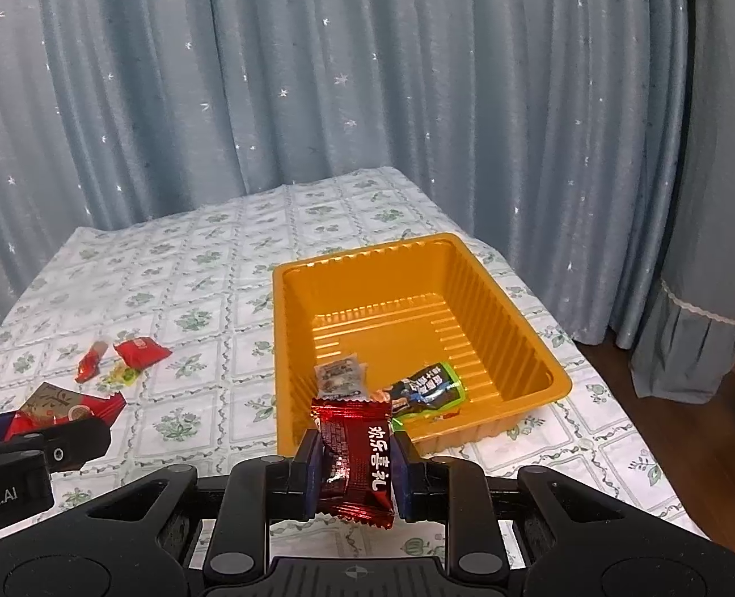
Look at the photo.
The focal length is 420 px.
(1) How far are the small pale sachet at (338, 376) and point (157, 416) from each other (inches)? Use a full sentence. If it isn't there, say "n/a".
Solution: Taking depth into account, the small pale sachet at (338, 376) and point (157, 416) are 8.0 in apart.
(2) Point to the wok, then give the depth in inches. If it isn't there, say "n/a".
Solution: n/a
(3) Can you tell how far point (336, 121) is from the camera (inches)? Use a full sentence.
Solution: Along the camera's viewing axis, point (336, 121) is 35.3 in out.
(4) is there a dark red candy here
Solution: yes
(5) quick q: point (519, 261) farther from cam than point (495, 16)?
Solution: yes
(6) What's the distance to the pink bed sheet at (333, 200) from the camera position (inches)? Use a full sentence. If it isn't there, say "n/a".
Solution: n/a
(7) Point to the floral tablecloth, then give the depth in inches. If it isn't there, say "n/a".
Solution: (187, 288), 23.4 in
